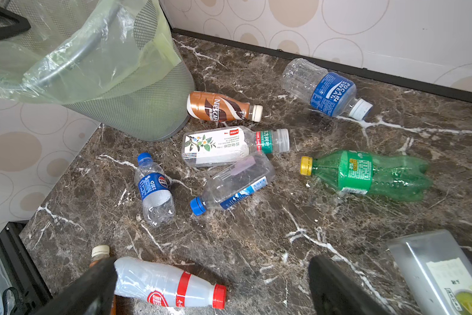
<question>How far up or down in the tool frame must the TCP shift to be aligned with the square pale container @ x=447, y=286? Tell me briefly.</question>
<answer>The gripper should go 6 inches down.</answer>
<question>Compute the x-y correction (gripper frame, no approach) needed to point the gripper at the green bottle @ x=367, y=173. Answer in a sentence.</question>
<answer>It's 9 inches right and 3 inches down in the gripper's frame.</answer>
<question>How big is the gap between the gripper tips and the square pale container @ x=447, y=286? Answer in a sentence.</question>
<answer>From the end effector fingertips to the square pale container @ x=447, y=286 it is 12 inches.</answer>
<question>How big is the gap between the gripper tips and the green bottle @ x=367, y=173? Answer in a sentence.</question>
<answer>From the end effector fingertips to the green bottle @ x=367, y=173 it is 12 inches.</answer>
